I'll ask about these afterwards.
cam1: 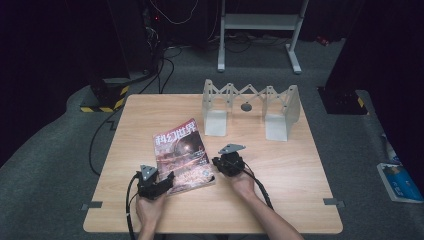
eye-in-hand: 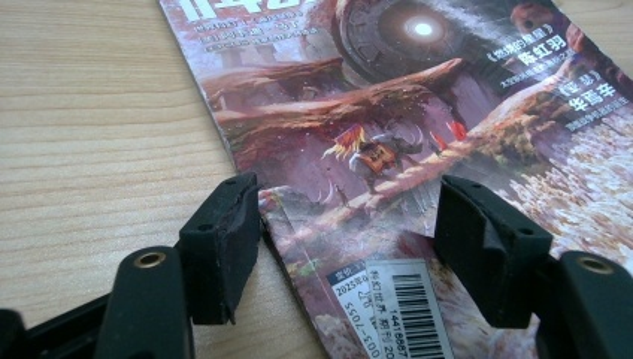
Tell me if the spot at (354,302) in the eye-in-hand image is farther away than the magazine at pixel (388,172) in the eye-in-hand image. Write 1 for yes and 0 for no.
0
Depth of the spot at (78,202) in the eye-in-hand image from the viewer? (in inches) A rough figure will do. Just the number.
4
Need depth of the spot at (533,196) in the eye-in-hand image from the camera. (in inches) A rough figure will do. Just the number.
4
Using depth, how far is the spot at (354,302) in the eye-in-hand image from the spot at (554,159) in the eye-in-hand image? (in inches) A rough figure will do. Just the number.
4
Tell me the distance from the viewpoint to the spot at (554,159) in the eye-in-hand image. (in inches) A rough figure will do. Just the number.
5
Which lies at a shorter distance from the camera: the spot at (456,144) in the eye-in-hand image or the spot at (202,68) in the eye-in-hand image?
spot at (456,144) in the eye-in-hand image
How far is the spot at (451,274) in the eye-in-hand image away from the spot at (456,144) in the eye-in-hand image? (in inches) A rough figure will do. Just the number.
2
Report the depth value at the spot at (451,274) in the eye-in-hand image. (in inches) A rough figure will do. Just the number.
4
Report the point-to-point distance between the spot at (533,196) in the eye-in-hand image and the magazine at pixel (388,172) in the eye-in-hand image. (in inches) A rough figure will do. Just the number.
2
